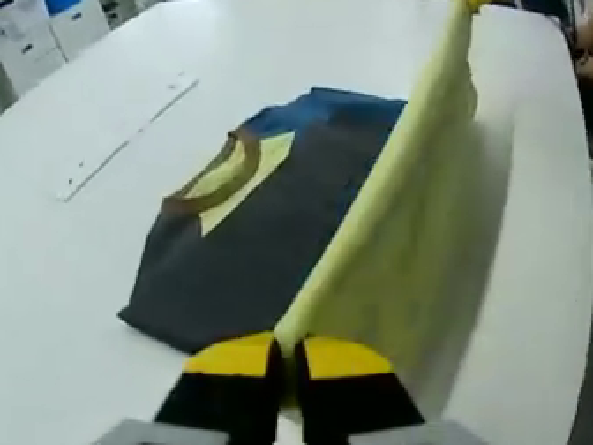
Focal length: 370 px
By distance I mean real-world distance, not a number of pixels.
direct distance the spot at pixel x=495, y=73–the spot at pixel x=46, y=364 - 64 centimeters.
distance from the spot at pixel x=569, y=184 to the spot at pixel x=581, y=350 - 17 centimeters.
3D distance between the spot at pixel x=242, y=188 and the spot at pixel x=48, y=25 - 232 centimeters.
the spot at pixel x=495, y=73 observed depth - 44 centimeters.
depth of the spot at pixel x=62, y=133 - 56 centimeters.
the spot at pixel x=46, y=364 vs the spot at pixel x=48, y=25 nearer camera - The spot at pixel x=46, y=364.
